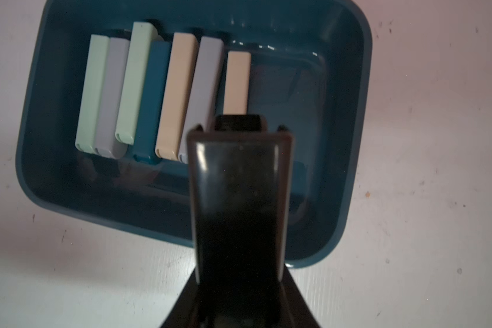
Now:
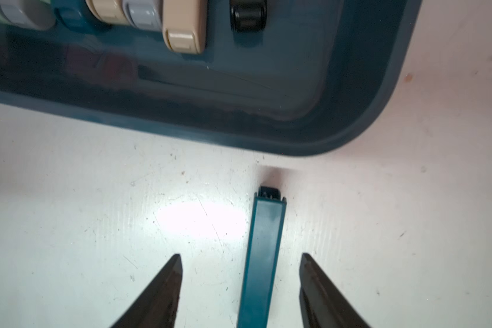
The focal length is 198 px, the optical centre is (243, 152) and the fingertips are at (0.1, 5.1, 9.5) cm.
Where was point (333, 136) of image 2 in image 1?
[311, 256]
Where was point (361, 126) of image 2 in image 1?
[329, 248]
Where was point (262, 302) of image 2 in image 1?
out of view
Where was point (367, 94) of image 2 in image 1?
[332, 226]
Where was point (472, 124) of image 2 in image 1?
[417, 228]
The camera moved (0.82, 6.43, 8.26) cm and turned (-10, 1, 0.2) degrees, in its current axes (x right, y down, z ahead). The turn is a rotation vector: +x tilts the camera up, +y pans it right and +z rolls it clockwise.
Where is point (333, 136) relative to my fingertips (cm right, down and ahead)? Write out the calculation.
Match in image 1: (311, 256)
Lens distortion: small, but non-square pixels can throw off triangulation
Depth by eye ≈ 11.5 cm
Right of the camera = (x − centre x) × depth / focal length = (333 − 243) × 11.5 / 198 = 5.2 cm
Down from the camera = (y − centre y) × depth / focal length = (136 − 152) × 11.5 / 198 = -0.9 cm
Offset = (right, down, depth) − fingertips = (5.2, -0.9, 11.5) − (0.1, 5.1, 9.5) = (5.1, -6.0, 2.0) cm
Between the fingers? no
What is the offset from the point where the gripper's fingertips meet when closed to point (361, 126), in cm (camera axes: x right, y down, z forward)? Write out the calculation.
Match in image 1: (329, 248)
Lens distortion: small, but non-square pixels can throw off triangulation
Depth by eye ≈ 11.0 cm
Right of the camera ≈ 6.6 cm
Down from the camera ≈ -1.3 cm
Offset = (right, down, depth) − fingertips = (6.6, -1.3, 11.0) − (0.1, 5.1, 9.5) = (6.5, -6.4, 1.5) cm
Between the fingers? no
